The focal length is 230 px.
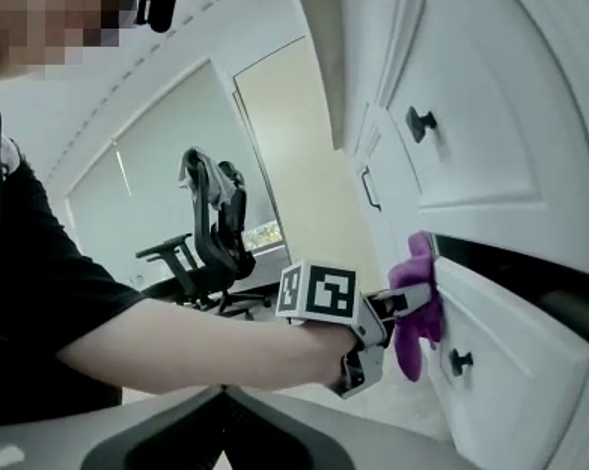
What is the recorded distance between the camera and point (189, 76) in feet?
7.427

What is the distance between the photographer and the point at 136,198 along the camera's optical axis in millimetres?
2540

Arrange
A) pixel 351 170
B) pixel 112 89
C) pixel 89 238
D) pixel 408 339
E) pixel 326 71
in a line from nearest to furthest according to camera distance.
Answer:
pixel 408 339, pixel 326 71, pixel 351 170, pixel 112 89, pixel 89 238

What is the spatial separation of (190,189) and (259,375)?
1.299 m

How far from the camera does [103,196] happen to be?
2.686m

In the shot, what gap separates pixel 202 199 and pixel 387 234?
92.5 centimetres

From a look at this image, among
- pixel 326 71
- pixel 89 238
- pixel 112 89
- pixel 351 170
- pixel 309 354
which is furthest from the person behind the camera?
pixel 89 238

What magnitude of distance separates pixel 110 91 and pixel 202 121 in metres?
1.403

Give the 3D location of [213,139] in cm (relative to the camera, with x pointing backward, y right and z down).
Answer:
(-228.3, -81.2, -104.4)

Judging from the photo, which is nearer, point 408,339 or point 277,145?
point 408,339

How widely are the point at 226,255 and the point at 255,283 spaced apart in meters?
0.897

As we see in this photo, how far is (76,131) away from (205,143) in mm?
2178

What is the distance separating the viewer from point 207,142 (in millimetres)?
2299

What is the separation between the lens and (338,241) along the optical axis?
1.297 m

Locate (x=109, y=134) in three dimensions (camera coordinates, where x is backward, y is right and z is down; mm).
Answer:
(-2442, -2442, -1535)

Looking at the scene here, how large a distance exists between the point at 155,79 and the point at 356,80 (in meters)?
2.928

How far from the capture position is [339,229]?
4.267 ft

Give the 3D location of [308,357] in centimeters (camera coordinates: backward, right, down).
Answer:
(-22.4, 1.9, 12.8)

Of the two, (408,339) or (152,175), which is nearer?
(408,339)

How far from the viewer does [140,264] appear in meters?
2.600

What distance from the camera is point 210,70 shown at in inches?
87.23

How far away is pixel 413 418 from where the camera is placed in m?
0.433
